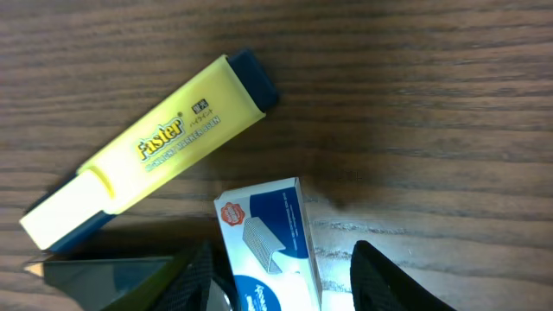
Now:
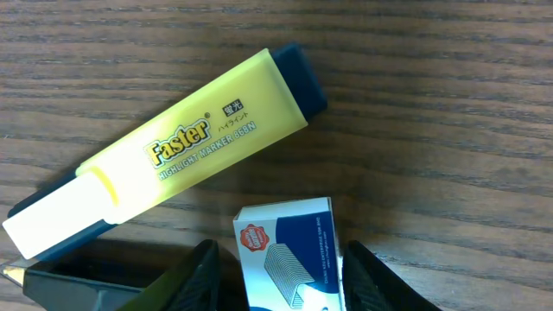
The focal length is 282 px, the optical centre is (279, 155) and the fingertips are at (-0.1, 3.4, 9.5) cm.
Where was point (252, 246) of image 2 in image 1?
[231, 221]
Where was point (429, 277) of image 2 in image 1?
[387, 241]
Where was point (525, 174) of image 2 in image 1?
[458, 142]
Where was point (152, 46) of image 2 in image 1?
[133, 61]
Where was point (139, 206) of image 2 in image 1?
[132, 197]
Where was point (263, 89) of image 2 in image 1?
[222, 89]
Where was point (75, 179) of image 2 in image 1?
[77, 177]
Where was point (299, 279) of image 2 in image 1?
[273, 247]
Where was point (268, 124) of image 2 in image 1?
[230, 118]
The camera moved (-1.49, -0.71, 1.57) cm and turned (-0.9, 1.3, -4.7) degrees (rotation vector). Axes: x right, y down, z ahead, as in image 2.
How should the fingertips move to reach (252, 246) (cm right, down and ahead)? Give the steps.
Match in image 1: (231, 221)
Lens distortion: small
With the camera's turn undone = (231, 221) rotated by (0.9, -1.3, 4.7) degrees = (219, 212)
Shift in y = 212 − 246 = -34 px
Pixels from centre = 212 − 155 = 57 px
Depth = (focal length × move down − pixels from centre × move ahead) ÷ shift = (282 × (-0.71) − 57 × 1.57) ÷ (-34) = (-200.22 − 89.49) ÷ (-34) = -289.71 ÷ (-34) = 8.5 cm
Right of the camera = (x − centre x) × depth ÷ focal length = (252 − 279) × 8.5 ÷ 282 = -0.8 cm
Down from the camera = (y − centre y) × depth ÷ focal length = (246 − 155) × 8.5 ÷ 282 = 2.7 cm
From the fingertips = (right, down, depth) − fingertips = (-0.8, 2.7, 8.5) − (-0.1, 3.4, 9.5) = (-0.7, -0.7, -1.0) cm
Between the fingers? yes
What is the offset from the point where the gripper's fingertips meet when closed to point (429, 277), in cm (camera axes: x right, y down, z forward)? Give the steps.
Match in image 1: (387, 241)
Lens distortion: small
With the camera's turn undone = (387, 241) rotated by (0.9, -1.3, 4.7) degrees = (372, 244)
Shift in x = 372 − 429 = -57 px
Pixels from centre = 372 − 279 = 93 px
Depth = (focal length × move right − pixels from centre × move ahead) ÷ shift = (282 × (-1.49) − 93 × 1.57) ÷ (-57) = (-420.18 − 146.01) ÷ (-57) = -566.19 ÷ (-57) = 9.9 cm
Right of the camera ≈ 5.4 cm
Down from the camera ≈ 4.4 cm
From the fingertips = (right, down, depth) − fingertips = (5.4, 4.4, 9.9) − (-0.1, 3.4, 9.5) = (5.5, 1.0, 0.4) cm
Between the fingers? no
